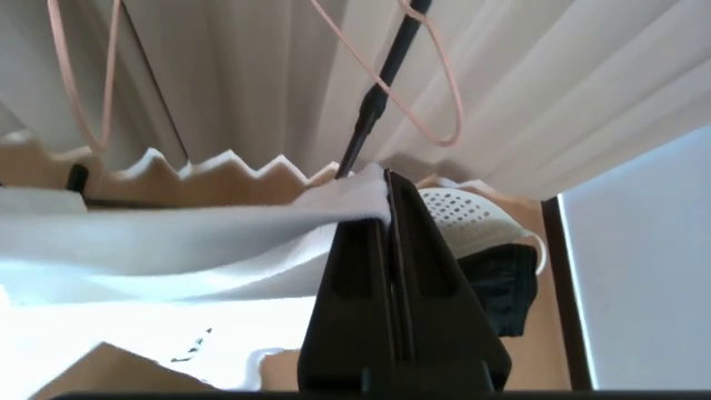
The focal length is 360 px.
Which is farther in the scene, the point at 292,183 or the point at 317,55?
the point at 292,183

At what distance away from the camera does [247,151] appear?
1.197 meters

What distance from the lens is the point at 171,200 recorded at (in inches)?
47.84

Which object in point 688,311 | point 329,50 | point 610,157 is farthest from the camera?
point 610,157

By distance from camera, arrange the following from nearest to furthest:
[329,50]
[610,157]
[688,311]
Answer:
1. [329,50]
2. [688,311]
3. [610,157]

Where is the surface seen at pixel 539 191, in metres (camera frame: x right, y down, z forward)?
(0.728, -0.035, 1.441)

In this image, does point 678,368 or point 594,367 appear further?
point 594,367

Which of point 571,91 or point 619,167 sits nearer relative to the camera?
point 571,91

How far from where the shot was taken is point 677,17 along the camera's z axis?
0.651m

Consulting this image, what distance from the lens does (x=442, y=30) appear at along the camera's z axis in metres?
0.709

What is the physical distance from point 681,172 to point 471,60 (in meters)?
0.729

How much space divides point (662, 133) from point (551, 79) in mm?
455

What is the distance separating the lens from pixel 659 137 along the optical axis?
1.023m

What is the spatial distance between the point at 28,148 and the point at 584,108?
5.514 feet

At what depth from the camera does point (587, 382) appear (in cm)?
124.9

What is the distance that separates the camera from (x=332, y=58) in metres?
0.779

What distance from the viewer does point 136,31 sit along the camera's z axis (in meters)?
0.698

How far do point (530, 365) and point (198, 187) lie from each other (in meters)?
1.327

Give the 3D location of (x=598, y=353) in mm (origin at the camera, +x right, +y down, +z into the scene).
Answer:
(813, 516, 1213)

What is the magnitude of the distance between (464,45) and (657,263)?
88.1cm

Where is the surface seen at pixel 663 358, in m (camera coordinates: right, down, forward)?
(0.863, 0.444, 1.016)

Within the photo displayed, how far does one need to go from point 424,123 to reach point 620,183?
0.710 metres

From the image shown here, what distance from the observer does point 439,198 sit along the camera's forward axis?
1136mm
